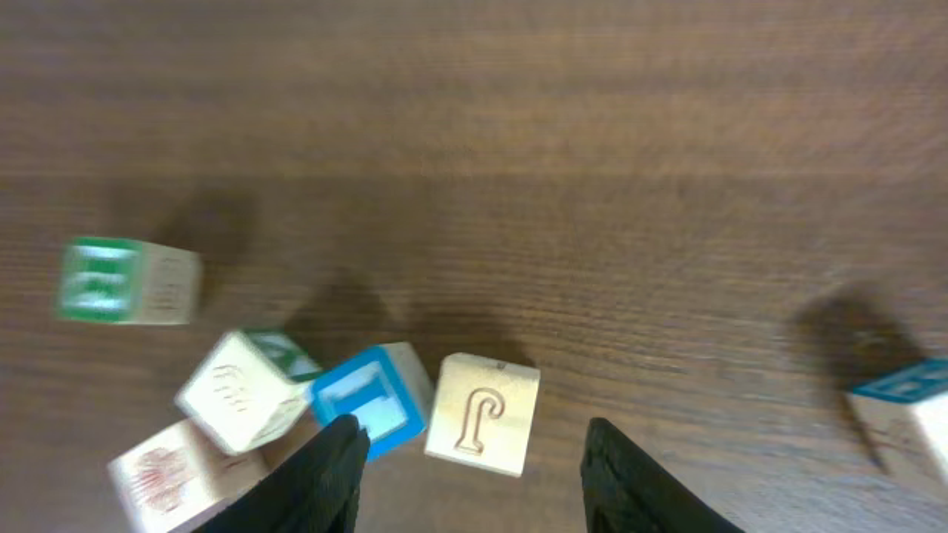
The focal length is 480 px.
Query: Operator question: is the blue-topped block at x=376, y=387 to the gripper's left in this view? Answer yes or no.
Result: Yes
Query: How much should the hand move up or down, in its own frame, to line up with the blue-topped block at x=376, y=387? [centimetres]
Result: It's 2.7 cm down.
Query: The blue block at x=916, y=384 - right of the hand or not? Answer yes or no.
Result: Yes
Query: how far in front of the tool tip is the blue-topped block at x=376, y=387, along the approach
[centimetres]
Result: The blue-topped block at x=376, y=387: 5.0 cm.
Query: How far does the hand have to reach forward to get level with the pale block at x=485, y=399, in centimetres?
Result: Approximately 4.5 cm.
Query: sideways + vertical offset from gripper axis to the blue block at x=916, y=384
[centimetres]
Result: In gripper coordinates, pointing the fingers straight at the blue block at x=916, y=384 calls for a shift of 13.5 cm right and 2.1 cm down.
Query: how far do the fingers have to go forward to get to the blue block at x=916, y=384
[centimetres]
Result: Still 4.5 cm.
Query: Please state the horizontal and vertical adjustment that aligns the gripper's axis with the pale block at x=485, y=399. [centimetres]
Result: It's 0.5 cm right and 2.7 cm down in the gripper's frame.
